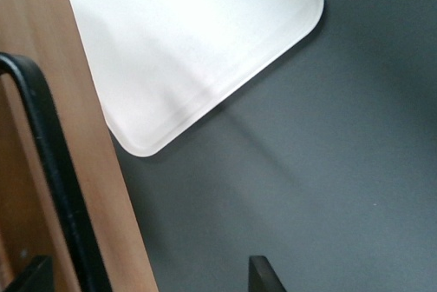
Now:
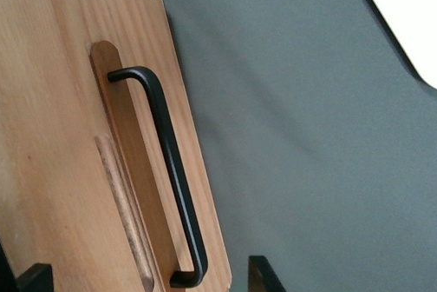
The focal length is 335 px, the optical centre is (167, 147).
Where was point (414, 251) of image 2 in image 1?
[154, 265]
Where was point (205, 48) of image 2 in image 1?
hidden
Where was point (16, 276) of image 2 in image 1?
on the gripper
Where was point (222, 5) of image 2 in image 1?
hidden
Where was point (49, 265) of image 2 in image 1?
on the gripper
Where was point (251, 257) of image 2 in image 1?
on the gripper
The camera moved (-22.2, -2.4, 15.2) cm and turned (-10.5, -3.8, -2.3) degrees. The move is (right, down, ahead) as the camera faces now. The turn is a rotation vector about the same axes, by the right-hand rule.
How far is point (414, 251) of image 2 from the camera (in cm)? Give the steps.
In image 1: (154, 265)
Lens distortion: small
Corrected for the turn = (154, 265) rotated by (10.5, 3.8, 2.3) degrees = (173, 199)
Disparity in x = 173 - 414 = -241 px
Pixels from centre = 173 - 167 = 6 px
Depth = (focal length * move right - pixels from centre * move ahead) / disparity = (335 * (-22.2) - 6 * 15.2) / (-241) = (-7437 - 91.2) / (-241) = -7528.2 / (-241) = 31.2 cm
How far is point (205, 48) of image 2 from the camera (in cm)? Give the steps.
In image 1: hidden, so can't triangulate
Estimated depth ≈ 32.9 cm
